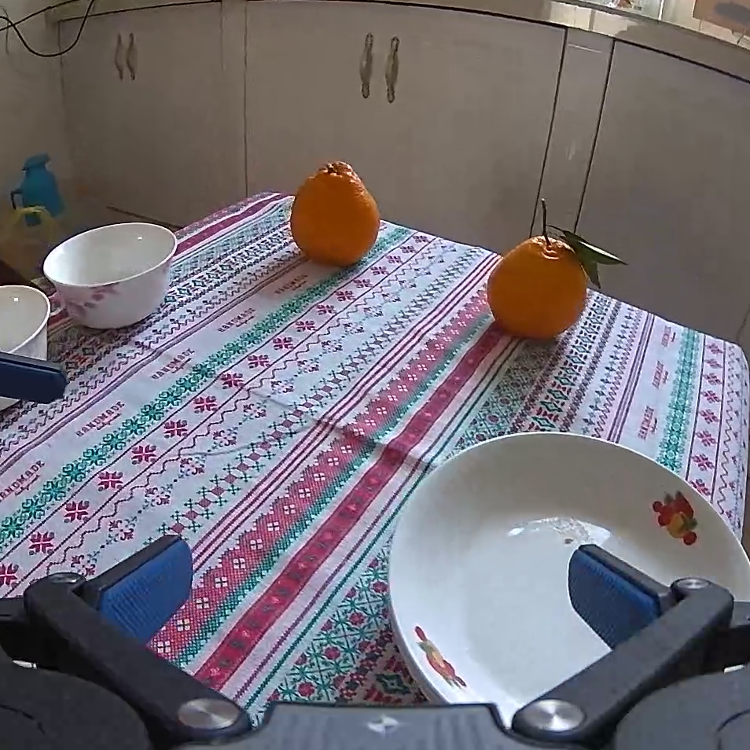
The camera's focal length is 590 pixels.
Question: width check, the orange fruit at (334, 219) vs 5 centimetres: is it wider
Answer: Yes

Question: Compare the depth of the white bowl at (125, 294) and the orange fruit at (334, 219). Which is farther?
Answer: orange fruit

